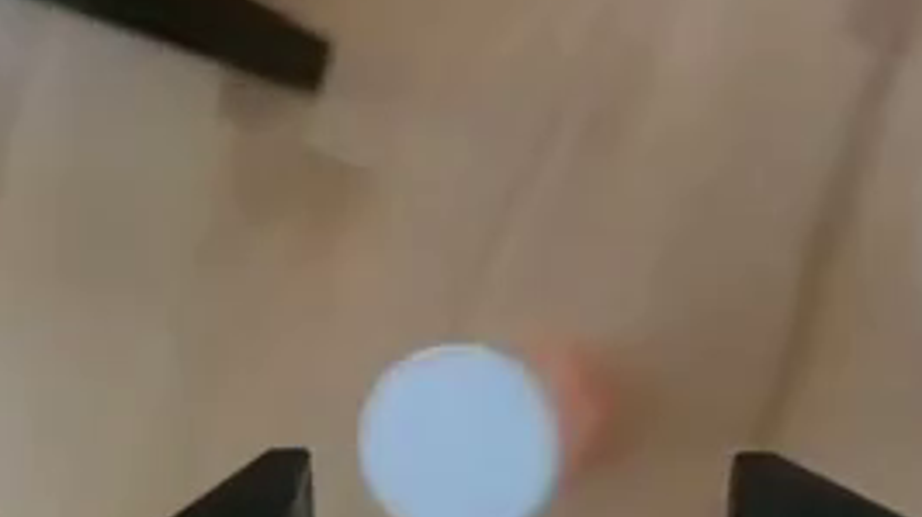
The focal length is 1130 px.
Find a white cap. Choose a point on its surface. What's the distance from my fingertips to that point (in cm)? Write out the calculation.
Where the fingertips would meet: at (526, 498), depth ≈ 11.0 cm
White cap: at (462, 418), depth ≈ 14.5 cm
Ahead = object depth - fingertip depth = 14.5 - 11.0 = 3.5 cm
Right of the fingertips ≈ -0.5 cm
Down from the fingertips ≈ -0.4 cm
Total distance = sqrt(ahead^2 + right^2 + down^2) = sqrt(3.5^2 + (-0.5)^2 + (-0.4)^2) = 3.6 cm
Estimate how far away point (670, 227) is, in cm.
19.5
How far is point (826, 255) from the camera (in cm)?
18.7
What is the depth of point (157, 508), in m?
0.23
